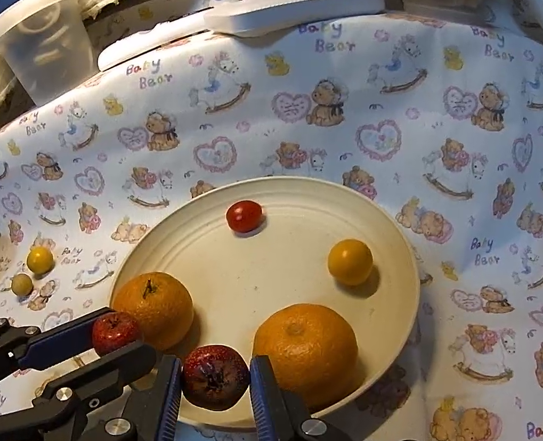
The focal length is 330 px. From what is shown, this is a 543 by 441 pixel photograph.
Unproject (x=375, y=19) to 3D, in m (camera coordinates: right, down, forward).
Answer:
(0.078, -0.143, 0.191)

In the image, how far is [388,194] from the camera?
0.26m

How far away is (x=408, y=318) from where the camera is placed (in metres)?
0.15

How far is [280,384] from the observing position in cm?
12.4

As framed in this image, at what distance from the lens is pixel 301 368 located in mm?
123

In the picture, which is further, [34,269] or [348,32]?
[34,269]

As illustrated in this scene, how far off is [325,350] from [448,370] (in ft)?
0.30

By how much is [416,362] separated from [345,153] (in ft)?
0.53

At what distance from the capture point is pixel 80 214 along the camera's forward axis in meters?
0.30

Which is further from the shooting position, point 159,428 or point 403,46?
point 403,46

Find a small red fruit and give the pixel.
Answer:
(215, 376)

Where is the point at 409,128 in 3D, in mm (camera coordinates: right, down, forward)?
(106, -73, 228)

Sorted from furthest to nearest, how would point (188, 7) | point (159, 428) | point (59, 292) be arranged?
point (188, 7)
point (59, 292)
point (159, 428)

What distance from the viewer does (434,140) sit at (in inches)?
8.78

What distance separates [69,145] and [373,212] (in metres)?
0.26

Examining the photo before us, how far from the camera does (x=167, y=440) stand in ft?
0.23

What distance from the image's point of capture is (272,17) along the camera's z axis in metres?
0.18

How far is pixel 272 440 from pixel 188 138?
23.2 cm
